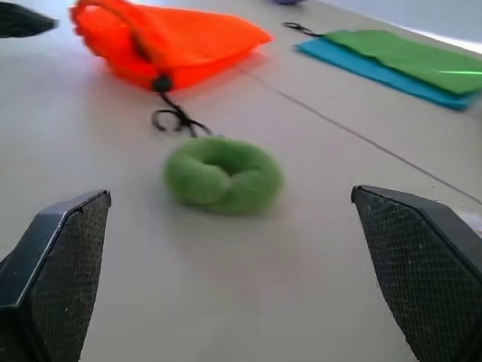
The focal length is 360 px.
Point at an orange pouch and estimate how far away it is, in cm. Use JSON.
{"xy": [145, 42], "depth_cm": 30.1}
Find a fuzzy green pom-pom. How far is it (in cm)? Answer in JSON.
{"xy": [217, 175], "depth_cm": 19.1}
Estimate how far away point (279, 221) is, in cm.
19.9
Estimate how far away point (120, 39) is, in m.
0.31
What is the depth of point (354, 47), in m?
0.46
